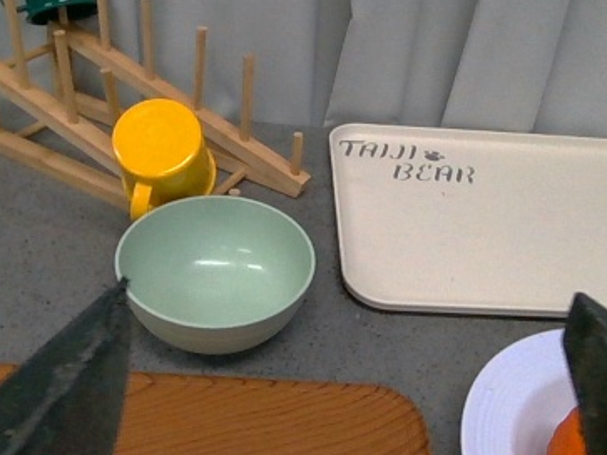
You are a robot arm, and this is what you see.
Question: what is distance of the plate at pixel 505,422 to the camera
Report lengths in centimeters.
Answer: That's 41.0 centimeters.

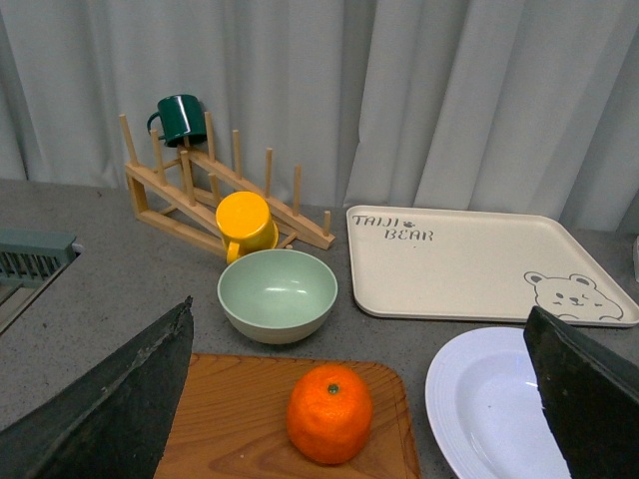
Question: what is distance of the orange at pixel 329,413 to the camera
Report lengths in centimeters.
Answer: That's 30.7 centimeters.

